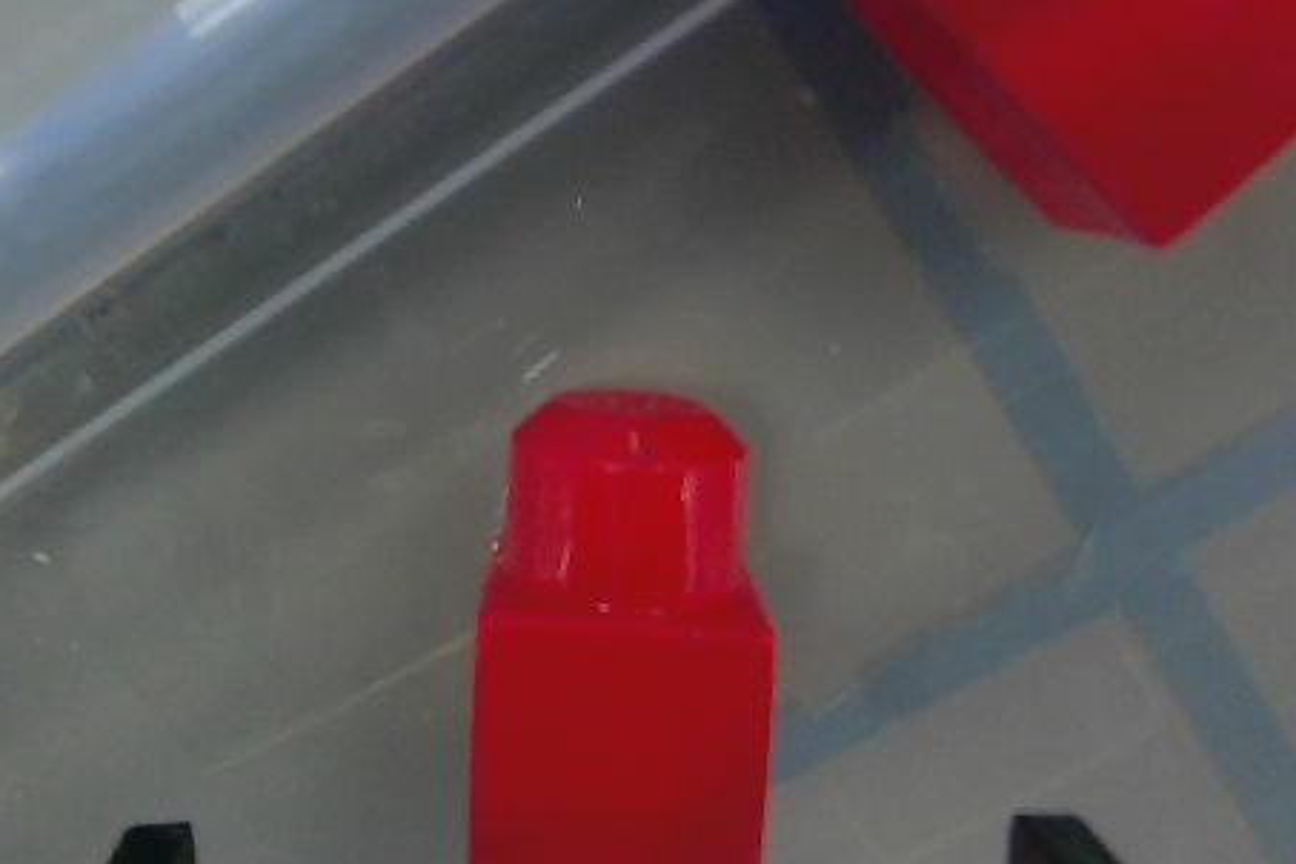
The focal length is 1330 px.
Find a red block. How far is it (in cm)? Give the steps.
Location: (619, 699)
Edge pixels: (473, 659), (775, 681)
Apparent size = sqrt((775 - 473)^2 + (681 - 659)^2) = 303 px
True size ≈ 3.1 cm
Depth = focal length * true size / apparent size = 1330 * 3.1 / 303 = 13.6 cm
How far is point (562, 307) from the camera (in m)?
0.167
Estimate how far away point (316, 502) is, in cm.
17.3
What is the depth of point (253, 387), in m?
0.171
